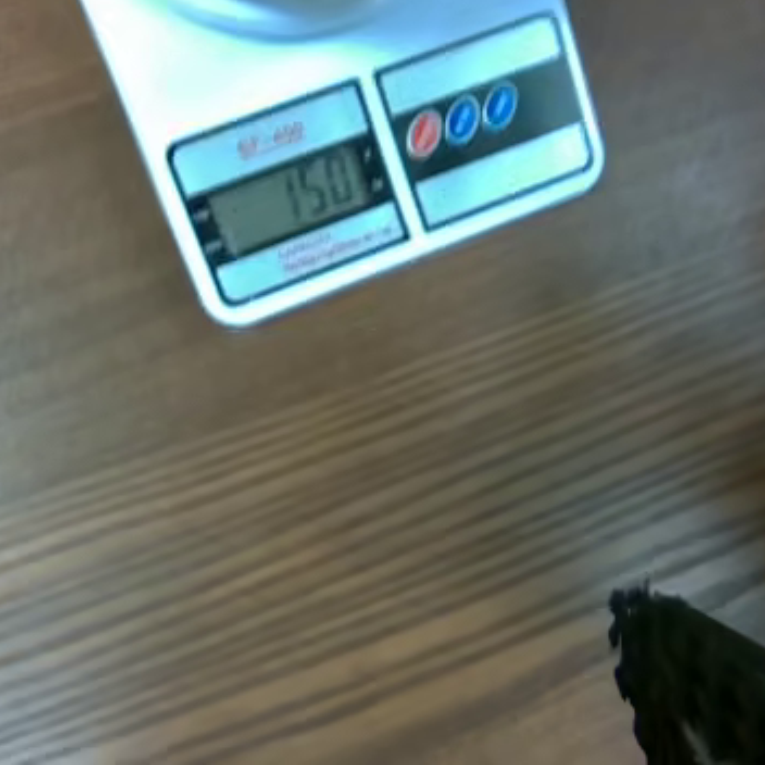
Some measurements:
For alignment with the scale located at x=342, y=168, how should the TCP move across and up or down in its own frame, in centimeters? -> Move 1.2 cm to the right and 3.1 cm up.
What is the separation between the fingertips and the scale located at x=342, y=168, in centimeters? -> Distance is 17.3 cm.
